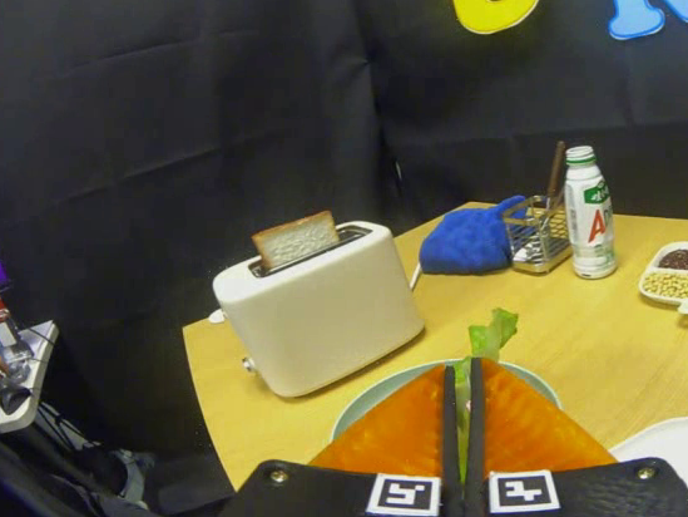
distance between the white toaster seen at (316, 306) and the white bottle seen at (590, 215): 14.4 inches
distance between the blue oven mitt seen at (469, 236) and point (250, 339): 15.5 inches
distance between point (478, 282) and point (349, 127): 33.9 inches
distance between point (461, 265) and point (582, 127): 15.5 inches
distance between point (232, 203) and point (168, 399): 29.1 inches
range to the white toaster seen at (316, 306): 17.2 inches
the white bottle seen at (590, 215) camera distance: 18.0 inches
